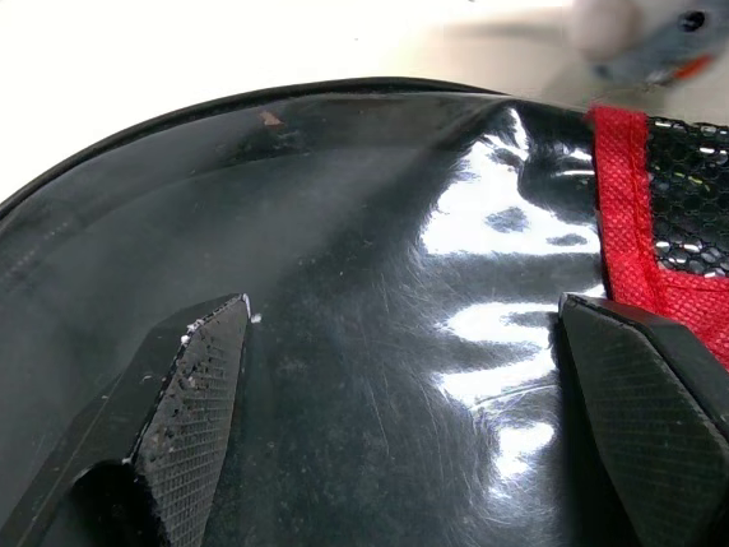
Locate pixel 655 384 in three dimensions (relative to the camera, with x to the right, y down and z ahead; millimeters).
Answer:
(40, 15, 69)

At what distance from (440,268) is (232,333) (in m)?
0.05

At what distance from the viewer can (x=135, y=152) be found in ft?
0.44

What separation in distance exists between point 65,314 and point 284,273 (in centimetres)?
5.1

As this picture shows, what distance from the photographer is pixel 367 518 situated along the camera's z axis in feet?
0.29

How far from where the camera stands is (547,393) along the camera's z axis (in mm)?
97

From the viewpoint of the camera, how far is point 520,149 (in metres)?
0.12

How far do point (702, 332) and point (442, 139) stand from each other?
2.79 inches

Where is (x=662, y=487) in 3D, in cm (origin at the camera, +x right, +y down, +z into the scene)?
(4.0, 2.9, 6.8)

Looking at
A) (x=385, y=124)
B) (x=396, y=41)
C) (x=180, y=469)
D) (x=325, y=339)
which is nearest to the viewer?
(x=180, y=469)

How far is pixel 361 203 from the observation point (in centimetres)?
12.2

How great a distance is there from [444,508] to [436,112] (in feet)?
0.30

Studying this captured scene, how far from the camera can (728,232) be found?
0.364 feet

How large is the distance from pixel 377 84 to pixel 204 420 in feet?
0.33

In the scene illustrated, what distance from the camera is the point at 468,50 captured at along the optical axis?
176 millimetres

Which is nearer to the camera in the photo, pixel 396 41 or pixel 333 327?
pixel 333 327

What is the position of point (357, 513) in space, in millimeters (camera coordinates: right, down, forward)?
(-1, 43, 89)

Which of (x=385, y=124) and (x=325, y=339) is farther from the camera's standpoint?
(x=385, y=124)

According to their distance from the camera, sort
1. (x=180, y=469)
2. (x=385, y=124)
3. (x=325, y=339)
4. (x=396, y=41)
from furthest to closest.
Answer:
(x=396, y=41)
(x=385, y=124)
(x=325, y=339)
(x=180, y=469)

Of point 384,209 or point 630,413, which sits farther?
point 384,209

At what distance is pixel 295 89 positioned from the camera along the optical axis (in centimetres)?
13.8

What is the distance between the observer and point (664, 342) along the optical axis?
0.233 ft

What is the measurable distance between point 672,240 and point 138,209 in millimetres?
127
